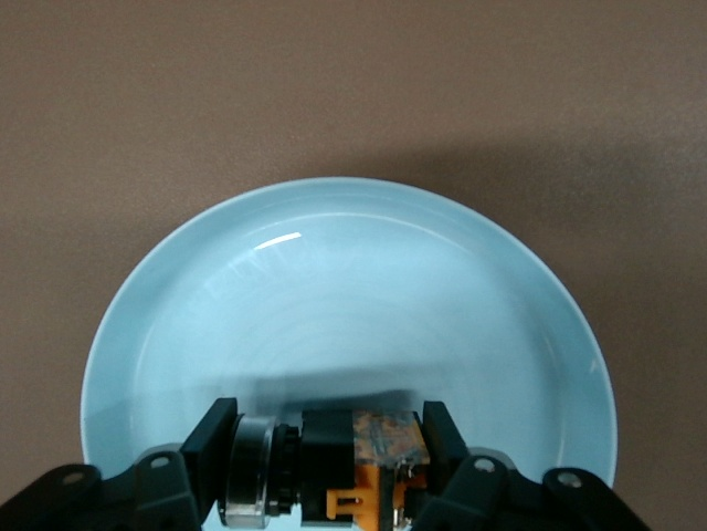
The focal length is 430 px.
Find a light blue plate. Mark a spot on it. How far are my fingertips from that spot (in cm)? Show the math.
Where the fingertips would meet: pixel (330, 432), depth ≈ 16.4 cm
Light blue plate: pixel (333, 292), depth ≈ 15.2 cm
Forward = object depth − fingertip depth = 15.2 − 16.4 = -1.2 cm
Right of the fingertips ≈ 0.2 cm
Down from the fingertips ≈ -5.4 cm
Total distance = √(forward² + right² + down²) = √((-1.2)² + 0.2² + (-5.4)²) = 5.5 cm
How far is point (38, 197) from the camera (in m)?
0.161
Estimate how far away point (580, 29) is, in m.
0.141
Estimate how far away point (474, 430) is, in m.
0.158
